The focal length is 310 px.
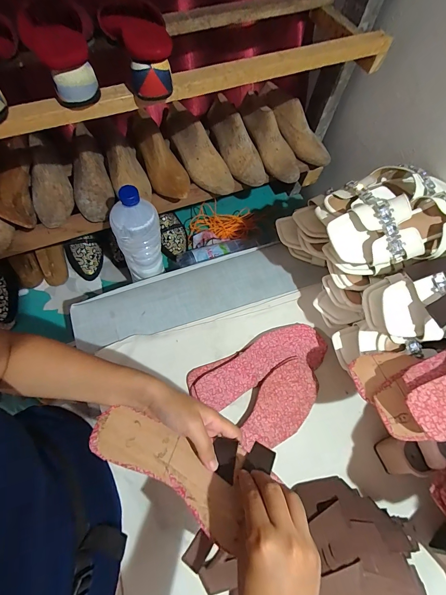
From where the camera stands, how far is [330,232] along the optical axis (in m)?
0.455

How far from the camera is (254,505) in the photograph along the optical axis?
28.2 cm

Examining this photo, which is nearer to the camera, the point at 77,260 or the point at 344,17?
the point at 344,17

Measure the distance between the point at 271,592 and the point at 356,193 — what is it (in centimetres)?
49.8

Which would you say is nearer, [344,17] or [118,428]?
[118,428]

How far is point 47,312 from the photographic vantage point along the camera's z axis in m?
0.707

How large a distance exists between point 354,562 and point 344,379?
245mm

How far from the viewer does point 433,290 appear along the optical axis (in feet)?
1.410

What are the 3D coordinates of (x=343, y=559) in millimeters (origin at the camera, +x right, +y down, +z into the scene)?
(151, 329, 418)

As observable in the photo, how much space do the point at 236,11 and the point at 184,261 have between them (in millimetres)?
473

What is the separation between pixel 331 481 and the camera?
495 mm

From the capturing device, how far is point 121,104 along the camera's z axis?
386 mm

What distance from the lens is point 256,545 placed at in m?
0.258

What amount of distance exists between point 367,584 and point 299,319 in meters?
0.365

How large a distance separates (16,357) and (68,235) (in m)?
0.305

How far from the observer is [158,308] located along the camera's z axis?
57.9 centimetres

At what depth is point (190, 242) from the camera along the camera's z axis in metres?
0.813

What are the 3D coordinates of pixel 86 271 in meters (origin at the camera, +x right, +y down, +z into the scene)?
(-0.329, -0.064, 0.718)

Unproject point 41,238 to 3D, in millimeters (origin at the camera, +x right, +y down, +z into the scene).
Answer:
(-343, -113, 560)

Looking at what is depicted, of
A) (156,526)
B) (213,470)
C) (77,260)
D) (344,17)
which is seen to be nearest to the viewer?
(213,470)

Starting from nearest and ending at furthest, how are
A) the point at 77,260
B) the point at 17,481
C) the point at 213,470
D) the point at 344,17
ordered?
the point at 17,481, the point at 213,470, the point at 344,17, the point at 77,260

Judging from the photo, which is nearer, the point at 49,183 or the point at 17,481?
the point at 17,481

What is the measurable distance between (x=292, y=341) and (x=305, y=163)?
419 mm
